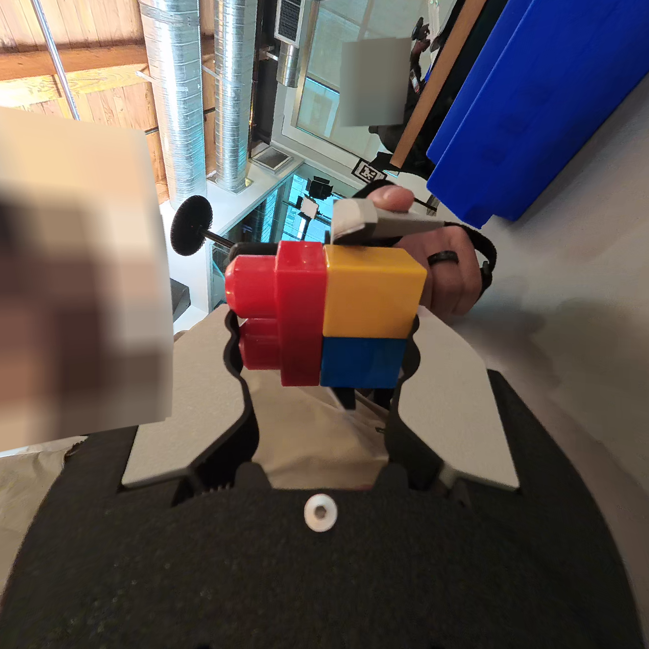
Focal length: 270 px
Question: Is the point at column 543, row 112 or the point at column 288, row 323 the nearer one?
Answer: point at column 288, row 323

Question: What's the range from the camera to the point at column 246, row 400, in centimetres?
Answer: 7.5

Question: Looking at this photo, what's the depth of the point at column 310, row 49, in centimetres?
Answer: 406.7

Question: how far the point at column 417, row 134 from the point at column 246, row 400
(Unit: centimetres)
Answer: 74.2

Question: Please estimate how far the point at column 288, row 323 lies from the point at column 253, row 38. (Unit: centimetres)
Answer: 395.8

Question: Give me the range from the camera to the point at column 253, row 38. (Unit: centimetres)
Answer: 273.9

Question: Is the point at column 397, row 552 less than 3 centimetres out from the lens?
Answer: Nope

